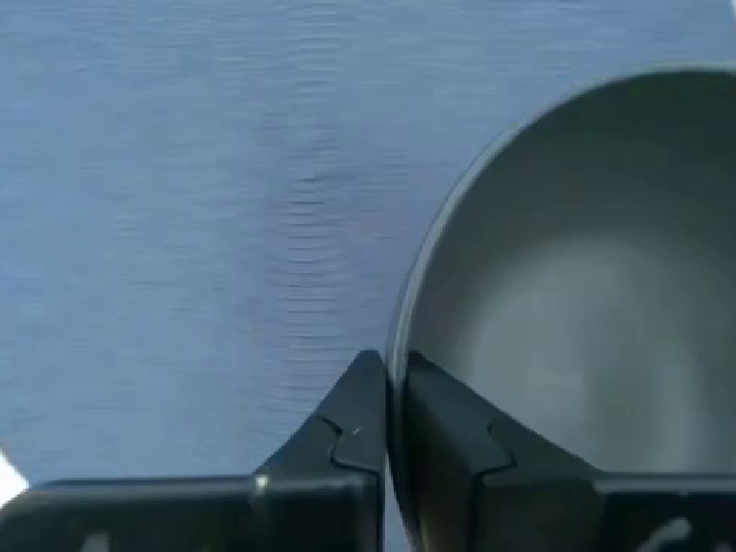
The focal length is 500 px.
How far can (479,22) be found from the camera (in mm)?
218

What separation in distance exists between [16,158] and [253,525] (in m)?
0.25

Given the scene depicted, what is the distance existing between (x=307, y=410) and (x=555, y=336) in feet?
0.35

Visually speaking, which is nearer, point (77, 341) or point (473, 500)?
point (473, 500)

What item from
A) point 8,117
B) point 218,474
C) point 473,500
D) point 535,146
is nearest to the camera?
point 473,500

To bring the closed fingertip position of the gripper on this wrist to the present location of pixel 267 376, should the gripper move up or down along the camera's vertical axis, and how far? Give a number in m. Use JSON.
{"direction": "down", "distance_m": 0.022}

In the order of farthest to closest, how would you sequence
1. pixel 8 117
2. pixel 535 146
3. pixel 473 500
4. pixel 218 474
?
1. pixel 8 117
2. pixel 218 474
3. pixel 535 146
4. pixel 473 500

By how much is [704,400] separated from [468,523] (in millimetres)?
115

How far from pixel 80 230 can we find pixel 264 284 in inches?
3.50

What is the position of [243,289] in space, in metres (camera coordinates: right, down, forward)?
(-0.054, 0.006, 0.210)

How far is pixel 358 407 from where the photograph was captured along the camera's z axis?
3.02 inches

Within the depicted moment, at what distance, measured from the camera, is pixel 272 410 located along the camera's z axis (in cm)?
20.4

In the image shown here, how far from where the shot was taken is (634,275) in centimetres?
14.4

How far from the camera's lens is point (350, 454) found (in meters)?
0.06

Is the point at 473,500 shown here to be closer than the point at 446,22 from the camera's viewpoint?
Yes

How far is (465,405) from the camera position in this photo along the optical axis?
0.08 m

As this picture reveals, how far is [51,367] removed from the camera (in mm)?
211

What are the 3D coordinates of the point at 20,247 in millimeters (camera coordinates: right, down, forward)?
(-159, -13, 217)

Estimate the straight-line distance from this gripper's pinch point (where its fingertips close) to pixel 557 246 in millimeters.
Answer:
63

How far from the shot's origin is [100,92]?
0.22m

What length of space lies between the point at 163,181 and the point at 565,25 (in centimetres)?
18.7

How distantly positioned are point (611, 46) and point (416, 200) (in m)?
0.10

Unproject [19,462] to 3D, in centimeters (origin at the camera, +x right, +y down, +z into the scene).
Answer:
(-15.4, 8.2, 20.7)

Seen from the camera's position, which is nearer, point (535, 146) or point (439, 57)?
point (535, 146)

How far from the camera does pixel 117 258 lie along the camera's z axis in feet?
0.70

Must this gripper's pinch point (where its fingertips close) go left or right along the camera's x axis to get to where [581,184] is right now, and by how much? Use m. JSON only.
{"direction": "right", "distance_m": 0.052}

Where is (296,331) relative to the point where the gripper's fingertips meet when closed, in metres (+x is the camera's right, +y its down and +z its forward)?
(-0.034, 0.003, 0.098)
